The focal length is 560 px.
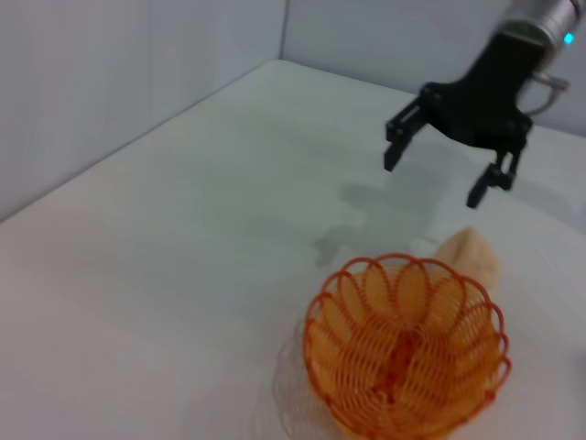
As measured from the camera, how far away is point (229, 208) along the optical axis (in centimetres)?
57.0

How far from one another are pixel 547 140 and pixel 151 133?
579mm

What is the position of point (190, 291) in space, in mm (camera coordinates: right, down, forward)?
(-79, 57, 459)

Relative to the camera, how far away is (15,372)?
1.218ft

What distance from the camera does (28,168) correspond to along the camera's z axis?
0.518 meters

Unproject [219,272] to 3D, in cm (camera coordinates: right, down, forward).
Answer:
(-5.9, 4.4, 48.4)

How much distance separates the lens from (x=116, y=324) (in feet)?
1.375

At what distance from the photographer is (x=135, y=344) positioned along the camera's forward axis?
0.406m

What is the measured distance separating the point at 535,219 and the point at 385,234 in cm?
19.5

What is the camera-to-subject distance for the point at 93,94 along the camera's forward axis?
56.7cm

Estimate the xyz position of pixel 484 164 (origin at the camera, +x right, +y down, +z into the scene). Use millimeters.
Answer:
(262, -77, 745)

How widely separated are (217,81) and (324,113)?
16.1cm

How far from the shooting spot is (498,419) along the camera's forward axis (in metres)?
0.395

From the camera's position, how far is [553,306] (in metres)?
0.511

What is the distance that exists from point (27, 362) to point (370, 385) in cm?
23.4

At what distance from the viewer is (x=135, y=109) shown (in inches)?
25.26

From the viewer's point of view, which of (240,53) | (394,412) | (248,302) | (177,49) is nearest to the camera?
(394,412)

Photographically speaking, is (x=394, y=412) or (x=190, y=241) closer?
(x=394, y=412)

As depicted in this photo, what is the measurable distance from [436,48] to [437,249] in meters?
0.460

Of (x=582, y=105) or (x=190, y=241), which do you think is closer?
(x=190, y=241)

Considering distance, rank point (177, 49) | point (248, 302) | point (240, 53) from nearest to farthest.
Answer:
point (248, 302) → point (177, 49) → point (240, 53)

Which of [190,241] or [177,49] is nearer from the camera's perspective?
[190,241]

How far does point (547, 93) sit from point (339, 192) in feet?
1.531
